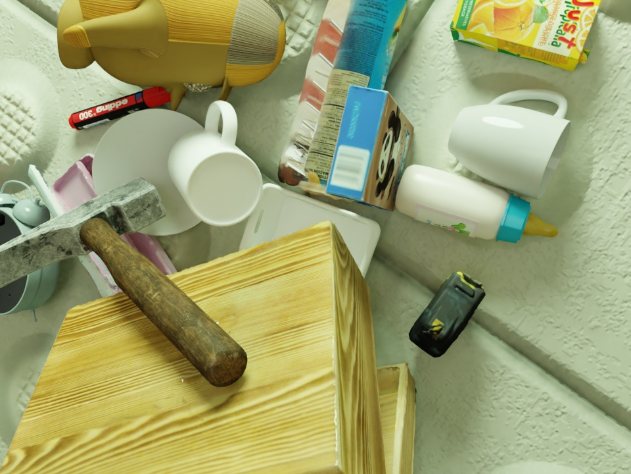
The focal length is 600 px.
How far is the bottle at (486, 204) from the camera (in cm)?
55.4
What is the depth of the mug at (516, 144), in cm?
54.4
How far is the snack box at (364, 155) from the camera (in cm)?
53.1
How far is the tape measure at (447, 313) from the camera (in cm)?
55.4
